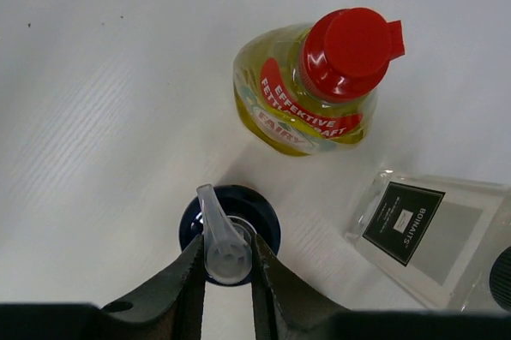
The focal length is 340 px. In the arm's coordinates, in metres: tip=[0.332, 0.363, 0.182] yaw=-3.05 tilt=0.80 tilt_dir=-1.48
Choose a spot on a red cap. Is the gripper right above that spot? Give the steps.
Red cap: pixel (350, 46)
Where the gripper would land: (228, 240)
Error right in the image ≈ 0.036 m
Error up in the image ≈ 0.069 m
Image right, in the arm's axes = (cos(yaw), sin(yaw)) = (cos(-3.05), sin(-3.05)) = (-0.996, -0.091)
Image up, in the arm's axes = (-sin(yaw), cos(yaw)) = (0.091, -0.996)
Move = error right × image right + error up × image up = 0.036 × (-0.996, -0.091) + 0.069 × (0.091, -0.996) = (-0.030, -0.072) m
Goal = tip + move = (0.332, 0.363) + (-0.030, -0.072) = (0.302, 0.291) m
Length of the move = √((-0.030)² + (-0.072)²) = 0.078 m
Lined up (within 0.02 m)? 0.078 ≥ 0.02, so no
